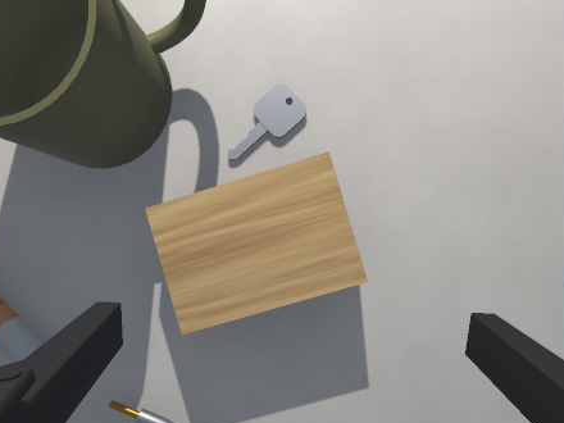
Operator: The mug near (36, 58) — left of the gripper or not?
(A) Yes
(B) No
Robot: (A) Yes
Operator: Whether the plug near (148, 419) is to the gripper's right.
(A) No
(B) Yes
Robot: (A) No
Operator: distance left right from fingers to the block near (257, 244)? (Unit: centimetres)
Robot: left by 1.3 centimetres
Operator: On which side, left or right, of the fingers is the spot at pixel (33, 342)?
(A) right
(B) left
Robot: (B) left
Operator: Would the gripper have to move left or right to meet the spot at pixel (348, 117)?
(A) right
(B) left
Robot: (A) right
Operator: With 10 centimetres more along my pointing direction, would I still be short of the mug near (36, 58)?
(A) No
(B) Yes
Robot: (B) Yes
